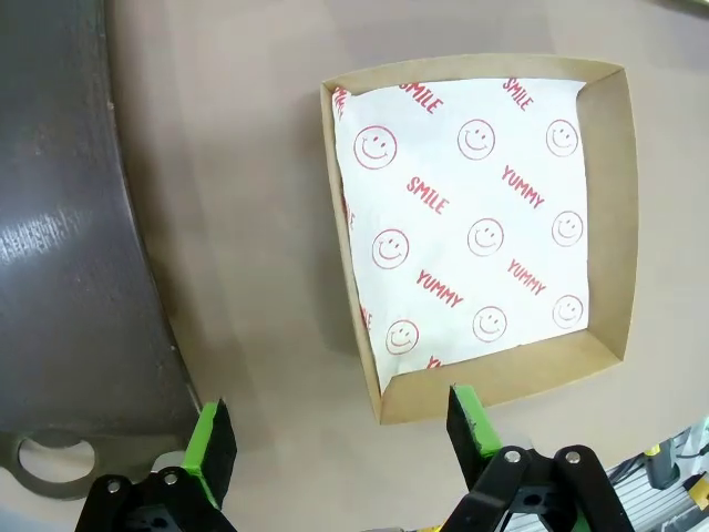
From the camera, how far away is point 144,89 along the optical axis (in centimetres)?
15.0

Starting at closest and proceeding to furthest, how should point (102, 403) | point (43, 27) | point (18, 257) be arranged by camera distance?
1. point (43, 27)
2. point (18, 257)
3. point (102, 403)

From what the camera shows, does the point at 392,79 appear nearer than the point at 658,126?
Yes

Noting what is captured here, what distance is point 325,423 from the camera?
20.4cm

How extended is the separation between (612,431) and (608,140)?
0.20m

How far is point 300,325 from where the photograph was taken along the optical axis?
186 mm

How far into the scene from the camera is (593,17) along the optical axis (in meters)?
0.15

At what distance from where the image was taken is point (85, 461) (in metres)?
0.20

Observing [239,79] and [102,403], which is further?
[102,403]

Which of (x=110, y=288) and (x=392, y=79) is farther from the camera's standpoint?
(x=110, y=288)

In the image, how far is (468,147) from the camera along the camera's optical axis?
16.6 centimetres

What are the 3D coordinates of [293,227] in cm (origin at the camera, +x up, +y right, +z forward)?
(2.0, -2.4, 17.3)

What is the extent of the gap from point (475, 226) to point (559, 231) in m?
0.05

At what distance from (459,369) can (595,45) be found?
0.600 ft

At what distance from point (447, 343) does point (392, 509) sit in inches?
4.87

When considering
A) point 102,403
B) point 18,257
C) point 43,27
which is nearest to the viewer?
point 43,27

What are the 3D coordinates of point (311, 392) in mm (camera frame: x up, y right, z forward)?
(-60, -18, 197)

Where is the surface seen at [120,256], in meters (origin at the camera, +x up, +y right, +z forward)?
(0.008, -0.107, 0.169)

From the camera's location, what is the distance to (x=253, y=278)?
0.586 ft

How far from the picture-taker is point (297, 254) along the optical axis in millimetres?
177

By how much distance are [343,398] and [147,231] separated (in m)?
0.13

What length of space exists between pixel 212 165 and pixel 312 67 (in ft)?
0.20

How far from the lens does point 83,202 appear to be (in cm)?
15.9
